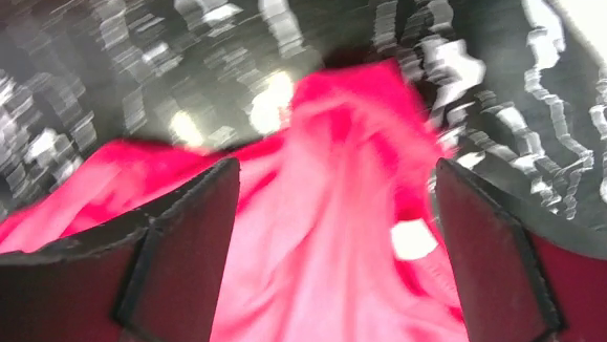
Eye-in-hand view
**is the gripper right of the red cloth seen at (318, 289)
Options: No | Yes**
Yes

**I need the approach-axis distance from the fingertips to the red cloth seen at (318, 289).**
0.016 m

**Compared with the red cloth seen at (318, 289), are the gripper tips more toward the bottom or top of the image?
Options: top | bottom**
top

